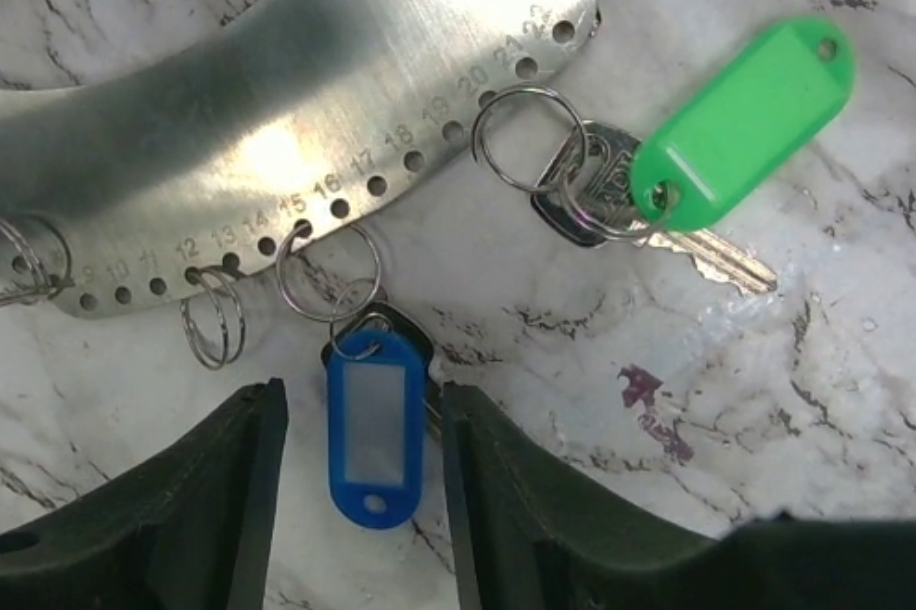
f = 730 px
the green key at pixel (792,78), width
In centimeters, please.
Roughly 2.1 centimeters.
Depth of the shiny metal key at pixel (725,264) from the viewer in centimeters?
Roughly 15.1 centimeters.
